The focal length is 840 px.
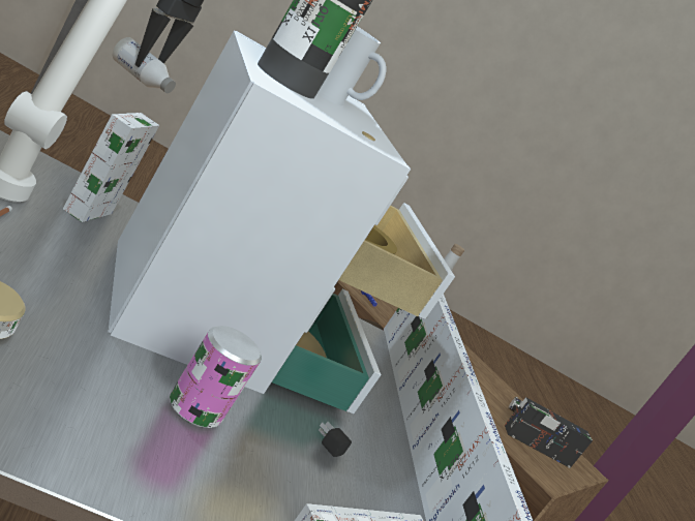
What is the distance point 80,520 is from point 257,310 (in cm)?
38.3

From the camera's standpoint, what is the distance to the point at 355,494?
110.8 cm

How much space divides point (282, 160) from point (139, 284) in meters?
0.25

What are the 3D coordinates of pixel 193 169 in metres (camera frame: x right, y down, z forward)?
(-0.194, -0.116, 1.072)

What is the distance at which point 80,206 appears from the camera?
4.377 feet

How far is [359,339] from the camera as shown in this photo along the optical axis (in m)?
1.33

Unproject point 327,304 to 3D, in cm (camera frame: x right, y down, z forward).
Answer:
(-3.5, 7.6, 145.9)

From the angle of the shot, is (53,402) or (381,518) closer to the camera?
(53,402)

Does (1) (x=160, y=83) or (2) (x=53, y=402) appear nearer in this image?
(2) (x=53, y=402)

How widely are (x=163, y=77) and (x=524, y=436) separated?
1.08 meters

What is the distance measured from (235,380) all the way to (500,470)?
13.62 inches

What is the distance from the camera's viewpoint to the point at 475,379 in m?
1.25

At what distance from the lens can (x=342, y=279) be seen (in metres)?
1.16

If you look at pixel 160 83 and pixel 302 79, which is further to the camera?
pixel 160 83

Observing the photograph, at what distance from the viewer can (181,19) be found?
66.50 inches

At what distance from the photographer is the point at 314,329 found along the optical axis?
4.759ft

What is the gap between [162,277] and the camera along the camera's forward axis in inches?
42.77
